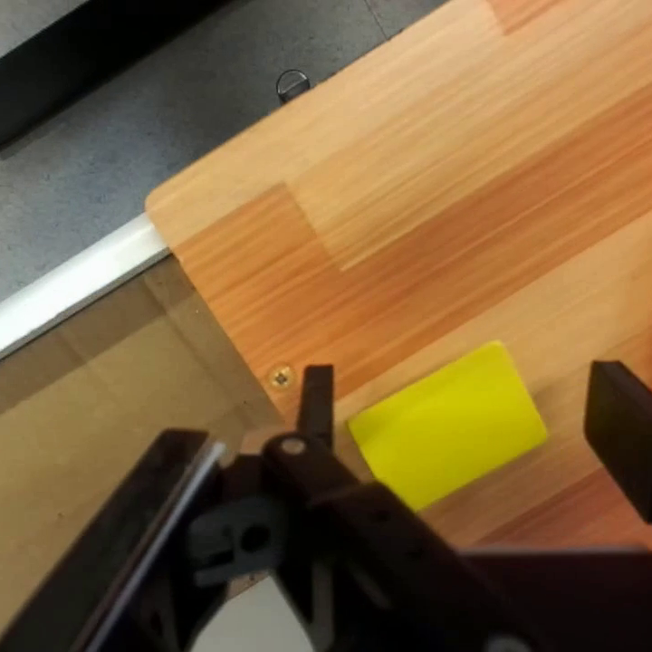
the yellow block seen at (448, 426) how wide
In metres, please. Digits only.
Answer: 0.034
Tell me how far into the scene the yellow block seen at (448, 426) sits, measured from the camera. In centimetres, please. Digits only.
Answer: 19.0
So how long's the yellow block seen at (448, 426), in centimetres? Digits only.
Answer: 5.0
